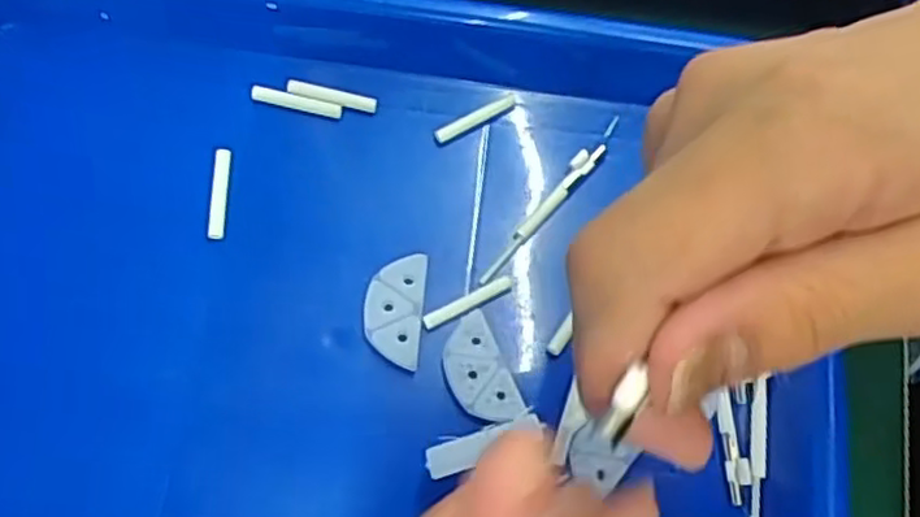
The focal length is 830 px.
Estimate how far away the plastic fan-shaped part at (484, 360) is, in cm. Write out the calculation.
Endpoints: (461, 318), (508, 420)
True size: about 3.8 cm
Apparent size = sqrt((508 - 461)^2 + (420 - 318)^2) = 112 px
Distance = focal length * true size / apparent size = 830 * 3.8 / 112 = 28.2 cm
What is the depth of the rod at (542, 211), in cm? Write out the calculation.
Endpoints: (614, 131), (479, 278)
True size: about 7.3 cm
Apparent size = sqrt((614 - 479)^2 + (278 - 131)^2) = 200 px
Distance = focal length * true size / apparent size = 830 * 7.3 / 200 = 30.3 cm
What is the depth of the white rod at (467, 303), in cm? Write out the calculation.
Endpoints: (422, 325), (512, 280)
True size: about 3.5 cm
Apparent size = sqrt((512 - 422)^2 + (325 - 280)^2) = 101 px
Distance = focal length * true size / apparent size = 830 * 3.5 / 101 = 28.8 cm
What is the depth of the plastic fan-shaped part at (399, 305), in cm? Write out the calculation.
Endpoints: (418, 253), (406, 371)
True size: about 4.0 cm
Apparent size = sqrt((418 - 406)^2 + (371 - 253)^2) = 119 px
Distance = focal length * true size / apparent size = 830 * 4.0 / 119 = 27.9 cm
